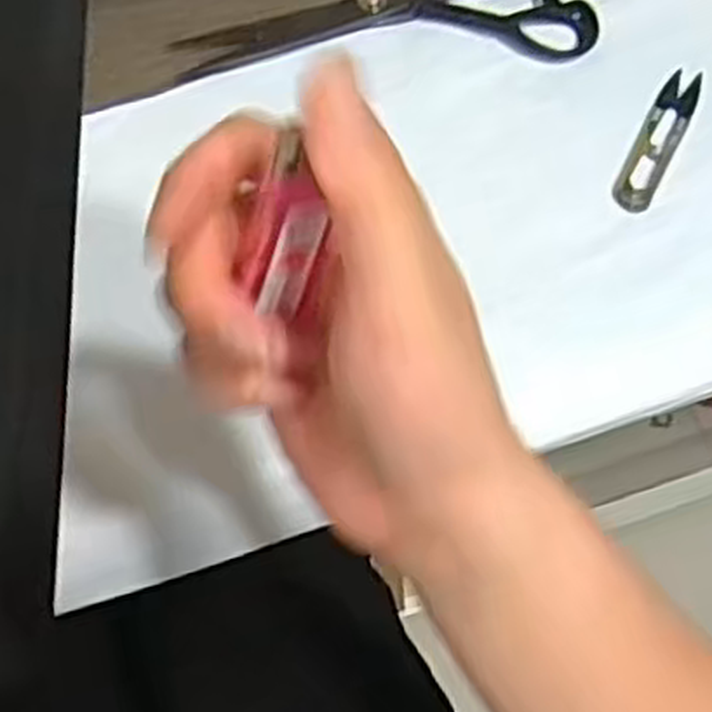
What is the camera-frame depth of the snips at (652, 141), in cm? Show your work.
Opposite edges: (698, 72), (628, 212)
Actual size across the line of sight ~ 8.4 cm
Size in the image = sqrt((698 - 628)**2 + (212 - 72)**2) = 157 px
Focal length ~ 1080 px
Depth = focal length * actual size / size in the image = 1080 * 8.4 / 157 = 57.8 cm
